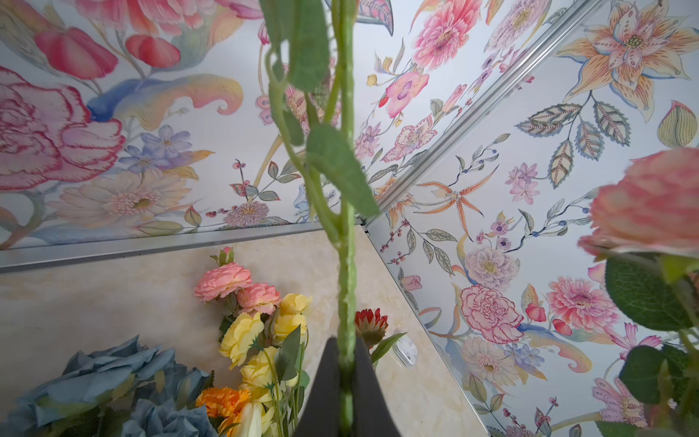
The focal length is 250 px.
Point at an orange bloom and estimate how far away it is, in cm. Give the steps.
Position in the image: (224, 401)
Endpoints: (199, 396), (240, 415)
Apparent size = √((240 − 199)² + (415 − 396)²) = 45 px
Actual size ≈ 5.1 cm
Distance from the camera = focal length × actual size ÷ apparent size = 250 × 5.1 ÷ 45 = 28.3 cm
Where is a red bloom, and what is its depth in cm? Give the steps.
Position in the image: (76, 55)
Endpoints: (60, 70), (88, 35)
Apparent size = √((88 − 60)² + (70 − 35)²) = 45 px
Actual size ≈ 3.7 cm
Distance from the camera = focal length × actual size ÷ apparent size = 250 × 3.7 ÷ 45 = 20.6 cm
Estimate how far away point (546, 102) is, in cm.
58.5
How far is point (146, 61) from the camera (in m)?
0.225
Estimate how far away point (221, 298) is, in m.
0.355
